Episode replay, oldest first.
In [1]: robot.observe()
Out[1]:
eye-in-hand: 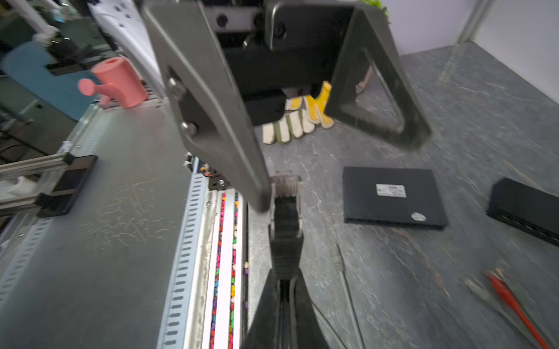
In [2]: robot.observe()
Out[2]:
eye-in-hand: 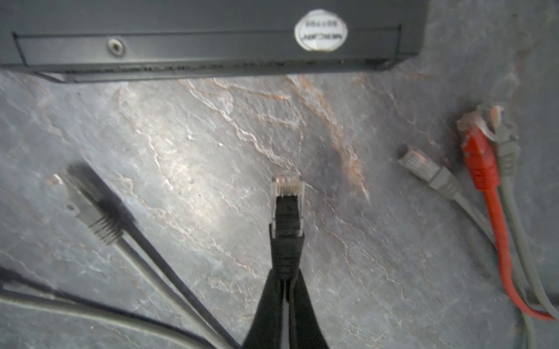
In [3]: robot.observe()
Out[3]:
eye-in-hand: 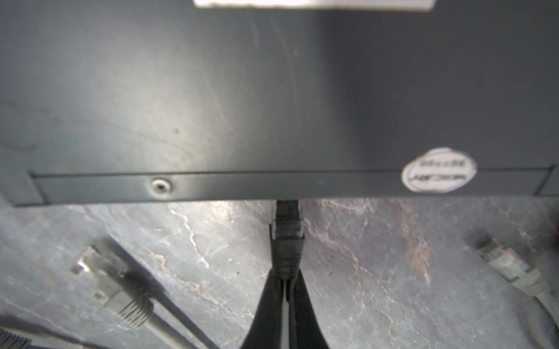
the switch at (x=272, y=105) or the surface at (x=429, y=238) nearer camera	The switch at (x=272, y=105)
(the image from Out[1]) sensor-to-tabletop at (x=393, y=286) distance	297 millimetres
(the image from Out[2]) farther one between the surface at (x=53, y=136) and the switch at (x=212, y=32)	The surface at (x=53, y=136)
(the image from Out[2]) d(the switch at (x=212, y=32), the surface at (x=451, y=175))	143 millimetres
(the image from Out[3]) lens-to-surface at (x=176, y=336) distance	109 millimetres
